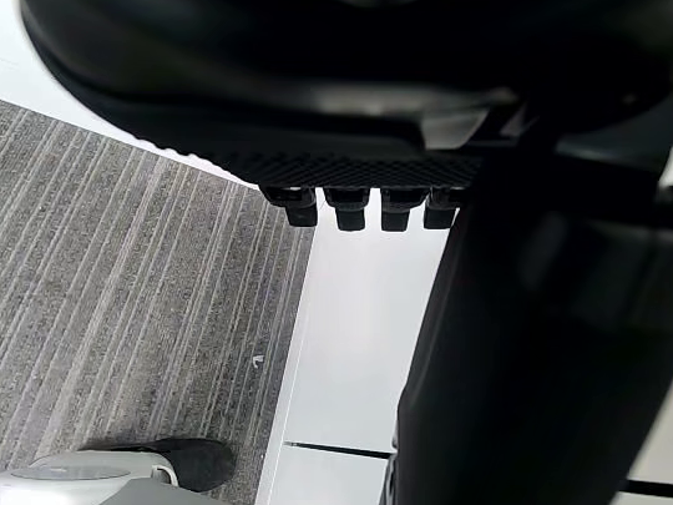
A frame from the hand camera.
Which has more distance from the camera: the spot at pixel (52, 364) or the spot at pixel (34, 141)?
A) the spot at pixel (34, 141) B) the spot at pixel (52, 364)
A
Is the spot at pixel (272, 352) set back farther from the camera than the spot at pixel (166, 495)?
A) No B) Yes
B
What's the depth to the spot at pixel (653, 488)?
A) 269 millimetres B) 481 millimetres C) 150 millimetres D) 84 millimetres
D
distance camera the spot at pixel (236, 438)
A) 1124 millimetres B) 266 millimetres C) 547 millimetres
C
camera to the spot at pixel (208, 419) distance pls
A) 2296 millimetres B) 265 millimetres C) 545 millimetres D) 1118 millimetres
C
How far is the spot at pixel (208, 419) from the spot at pixel (653, 488)?
A) 268 millimetres B) 1194 millimetres C) 127 millimetres D) 566 millimetres
D
